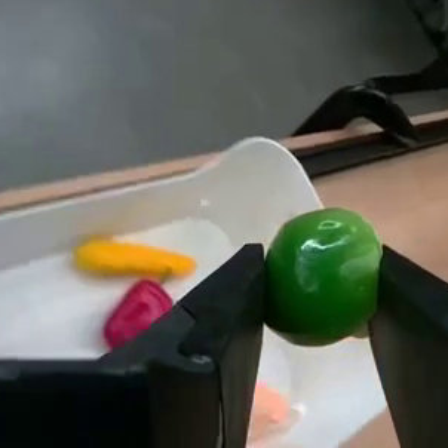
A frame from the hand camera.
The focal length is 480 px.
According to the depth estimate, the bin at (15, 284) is 22.8 centimetres from the camera.
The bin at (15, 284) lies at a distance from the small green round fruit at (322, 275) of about 19.2 centimetres.
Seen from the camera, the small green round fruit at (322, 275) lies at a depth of 9.2 centimetres.
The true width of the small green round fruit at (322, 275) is 2.2 centimetres.
